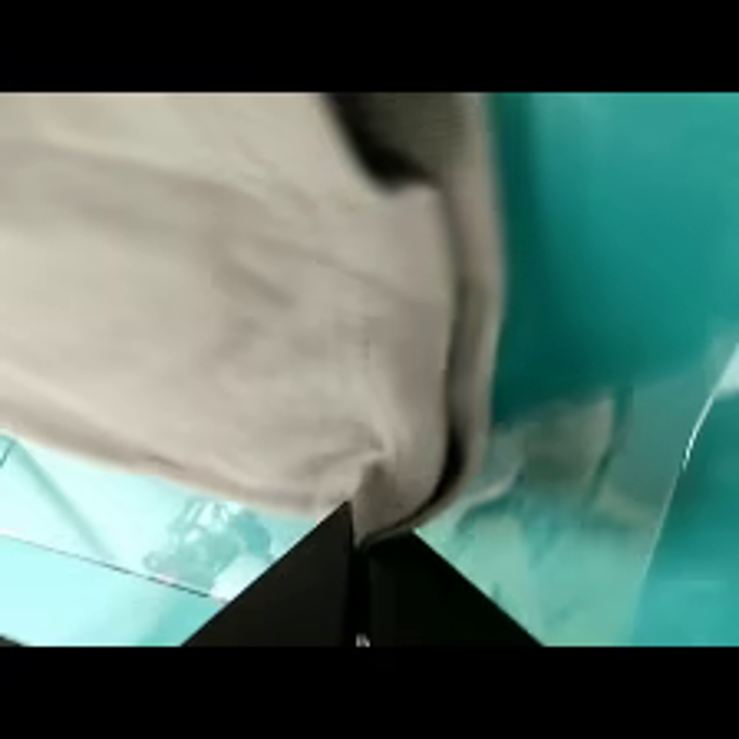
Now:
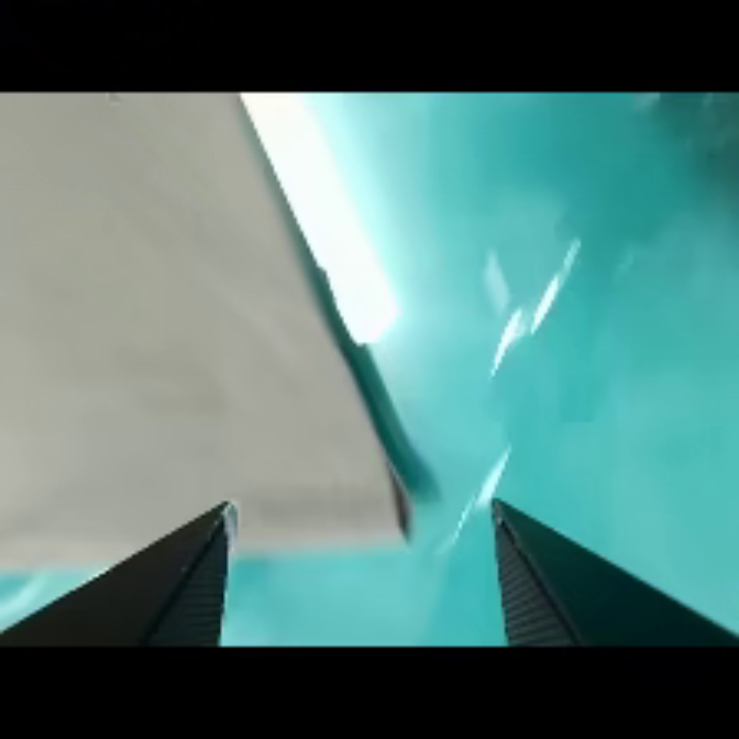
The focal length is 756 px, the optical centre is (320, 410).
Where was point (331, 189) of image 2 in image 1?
out of view
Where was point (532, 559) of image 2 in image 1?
on the gripper
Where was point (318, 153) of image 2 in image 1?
out of view
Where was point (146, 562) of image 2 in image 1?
on the gripper
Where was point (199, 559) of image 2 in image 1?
on the gripper
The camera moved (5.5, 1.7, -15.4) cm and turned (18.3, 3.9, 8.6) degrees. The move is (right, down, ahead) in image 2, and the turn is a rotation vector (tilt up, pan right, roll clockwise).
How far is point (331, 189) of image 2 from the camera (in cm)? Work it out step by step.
Same point in image 1: out of view, so can't triangulate
Depth by eye ≈ 23.1 cm
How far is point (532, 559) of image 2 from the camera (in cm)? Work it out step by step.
Same point in image 1: it moves with the camera, so can't triangulate
Depth by eye ≈ 14.4 cm
